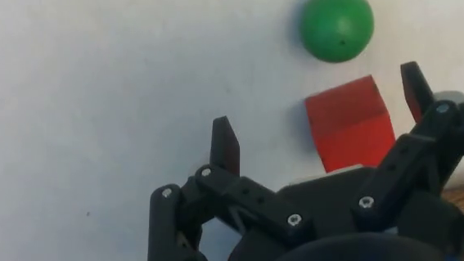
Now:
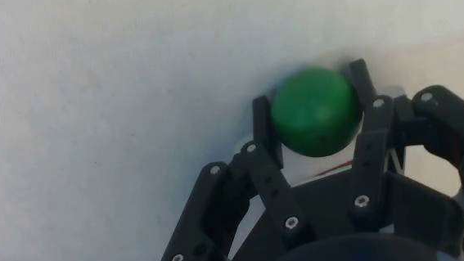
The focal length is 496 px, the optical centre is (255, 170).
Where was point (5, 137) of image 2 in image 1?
[71, 30]
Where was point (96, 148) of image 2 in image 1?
[146, 47]
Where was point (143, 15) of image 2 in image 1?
out of view
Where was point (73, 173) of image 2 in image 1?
[123, 69]
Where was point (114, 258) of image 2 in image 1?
[147, 154]
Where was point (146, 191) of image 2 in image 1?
[182, 92]
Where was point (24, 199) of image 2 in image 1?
[79, 90]
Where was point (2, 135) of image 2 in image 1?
[69, 27]
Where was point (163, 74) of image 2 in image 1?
out of view
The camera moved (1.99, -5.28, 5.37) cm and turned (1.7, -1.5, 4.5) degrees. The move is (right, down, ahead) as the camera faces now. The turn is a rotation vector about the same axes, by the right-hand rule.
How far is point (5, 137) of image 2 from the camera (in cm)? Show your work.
Same point in image 1: (71, 30)
Lens distortion: small
Corrected for the turn = (71, 30) rotated by (-1.7, 1.5, -4.5) degrees = (77, 61)
Shift in y = 61 - 137 = -76 px
Pixels from centre = 61 - 170 = -109 px
Depth = (focal length * move down - pixels from centre * move ahead) / shift = (496 * (-5.28) - (-109) * 5.37) / (-76) = (-2618.88 - (-585.33)) / (-76) = -2033.55 / (-76) = 26.8 cm
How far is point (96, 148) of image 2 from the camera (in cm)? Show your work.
Same point in image 1: (146, 47)
Lens distortion: small
Corrected for the turn = (146, 47) rotated by (-1.7, 1.5, -4.5) degrees = (152, 71)
Shift in y = 71 - 148 = -77 px
Pixels from centre = 71 - 170 = -99 px
Depth = (focal length * move down - pixels from centre * move ahead) / shift = (496 * (-5.28) - (-99) * 5.37) / (-77) = (-2618.88 - (-531.63)) / (-77) = -2087.25 / (-77) = 27.1 cm
